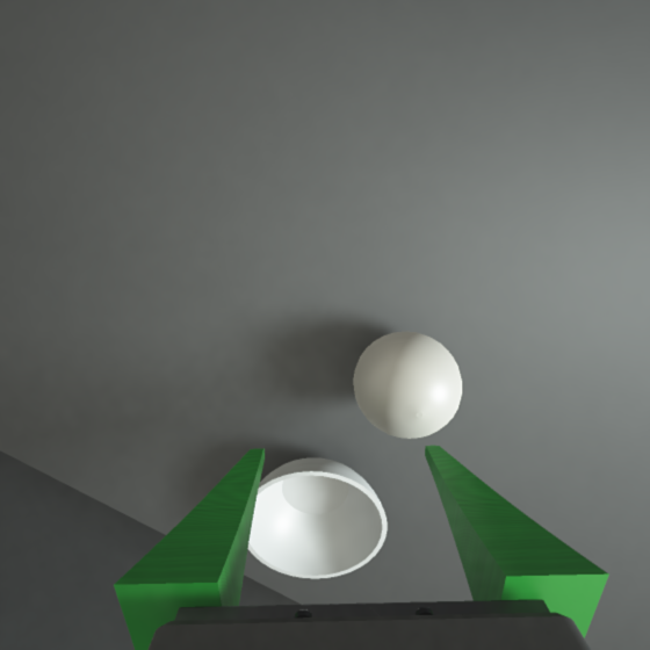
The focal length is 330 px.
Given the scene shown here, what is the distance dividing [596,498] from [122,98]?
1.284 ft

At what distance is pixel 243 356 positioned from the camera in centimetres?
20.7

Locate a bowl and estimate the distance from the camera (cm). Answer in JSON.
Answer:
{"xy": [316, 520], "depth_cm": 24.6}

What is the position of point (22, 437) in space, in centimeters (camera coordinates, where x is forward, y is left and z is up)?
(22.9, 21.0, -7.8)

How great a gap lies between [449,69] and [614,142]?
0.091 meters

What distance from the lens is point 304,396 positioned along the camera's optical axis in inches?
8.52

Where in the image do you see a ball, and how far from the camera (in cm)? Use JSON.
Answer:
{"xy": [407, 384], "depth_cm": 15.3}

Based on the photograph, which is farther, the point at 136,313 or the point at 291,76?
the point at 136,313

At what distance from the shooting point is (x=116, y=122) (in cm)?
16.3

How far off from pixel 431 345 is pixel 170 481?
0.692ft

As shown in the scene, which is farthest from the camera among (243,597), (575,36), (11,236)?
(243,597)

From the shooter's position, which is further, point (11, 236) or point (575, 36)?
point (11, 236)

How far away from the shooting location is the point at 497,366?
20.8 centimetres

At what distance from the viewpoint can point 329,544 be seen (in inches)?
9.35

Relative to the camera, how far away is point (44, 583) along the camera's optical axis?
40.4cm

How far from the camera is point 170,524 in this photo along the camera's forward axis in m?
0.257

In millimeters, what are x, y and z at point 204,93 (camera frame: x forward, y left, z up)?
(158, 58, 111)

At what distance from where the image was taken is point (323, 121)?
162 mm

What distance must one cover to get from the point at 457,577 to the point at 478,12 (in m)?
0.375
